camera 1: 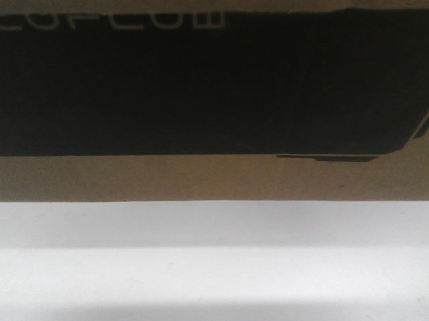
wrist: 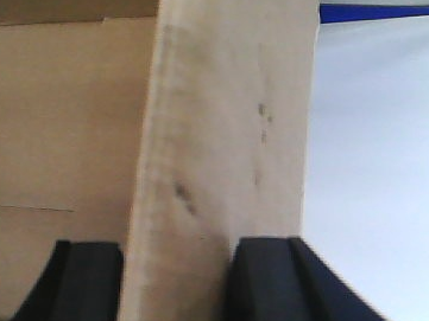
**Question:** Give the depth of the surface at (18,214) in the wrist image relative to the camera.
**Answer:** 14.2 in

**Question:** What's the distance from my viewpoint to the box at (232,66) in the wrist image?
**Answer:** 4.3 in

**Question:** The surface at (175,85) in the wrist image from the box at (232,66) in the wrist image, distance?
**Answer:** 0.9 in

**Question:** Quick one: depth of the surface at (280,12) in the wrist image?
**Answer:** 6.1 in

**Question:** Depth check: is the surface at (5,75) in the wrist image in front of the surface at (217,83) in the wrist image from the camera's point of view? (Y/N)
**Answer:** N

